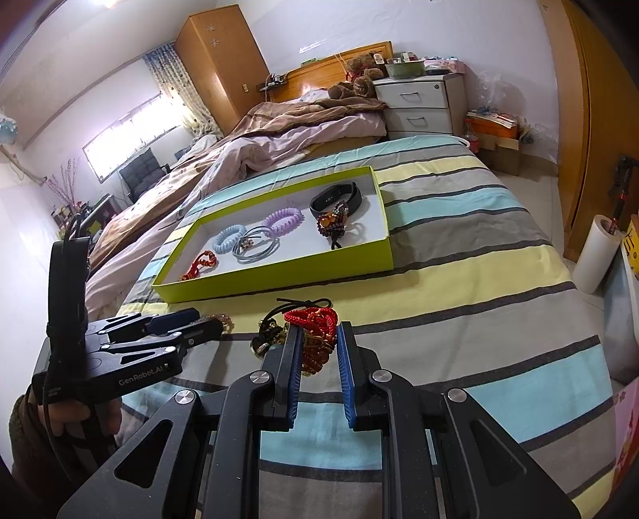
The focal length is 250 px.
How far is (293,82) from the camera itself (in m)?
1.788

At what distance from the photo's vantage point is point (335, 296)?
20.0cm

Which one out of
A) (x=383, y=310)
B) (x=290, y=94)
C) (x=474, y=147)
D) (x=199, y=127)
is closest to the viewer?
(x=383, y=310)

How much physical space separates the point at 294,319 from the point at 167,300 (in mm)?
239

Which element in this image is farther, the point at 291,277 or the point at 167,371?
the point at 291,277

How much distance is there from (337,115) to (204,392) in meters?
1.242

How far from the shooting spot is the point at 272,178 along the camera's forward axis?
44.8cm

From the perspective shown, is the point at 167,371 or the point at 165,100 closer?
the point at 167,371

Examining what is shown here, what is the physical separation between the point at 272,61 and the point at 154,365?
2799 mm

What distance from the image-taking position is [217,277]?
222 millimetres

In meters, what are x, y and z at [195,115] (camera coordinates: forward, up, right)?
(2.218, 1.784, -1.436)

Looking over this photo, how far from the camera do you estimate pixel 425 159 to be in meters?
0.318

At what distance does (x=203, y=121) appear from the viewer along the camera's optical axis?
2.294 metres

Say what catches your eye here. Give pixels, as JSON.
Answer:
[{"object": "red cord bracelet", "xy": [316, 329]}]

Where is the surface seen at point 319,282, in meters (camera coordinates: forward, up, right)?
(0.218, -0.013, 0.002)

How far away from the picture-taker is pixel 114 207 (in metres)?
1.843

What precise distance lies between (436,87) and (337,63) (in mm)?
1005

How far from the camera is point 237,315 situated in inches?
8.74
